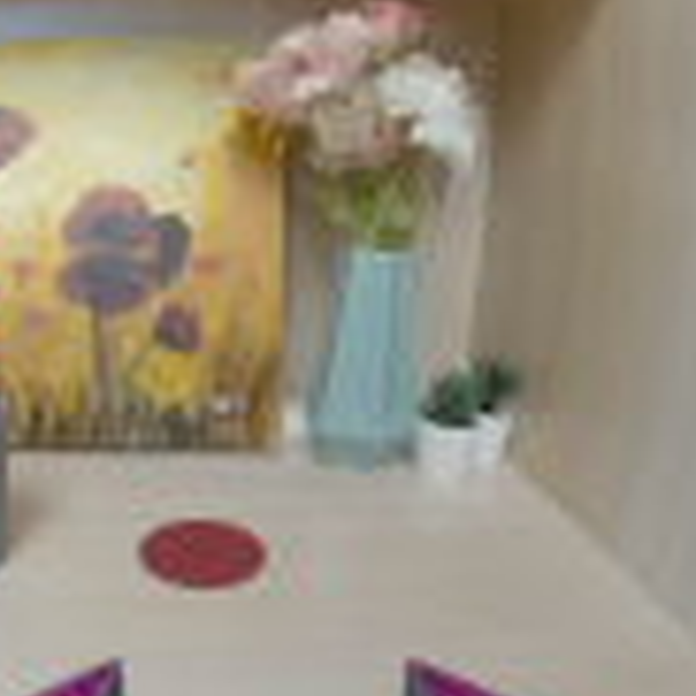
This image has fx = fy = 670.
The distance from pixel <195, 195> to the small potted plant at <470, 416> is 32.5 cm.
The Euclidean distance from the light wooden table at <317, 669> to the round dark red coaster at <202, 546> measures 14.9 cm.
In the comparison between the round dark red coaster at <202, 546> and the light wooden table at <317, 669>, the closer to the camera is the light wooden table.
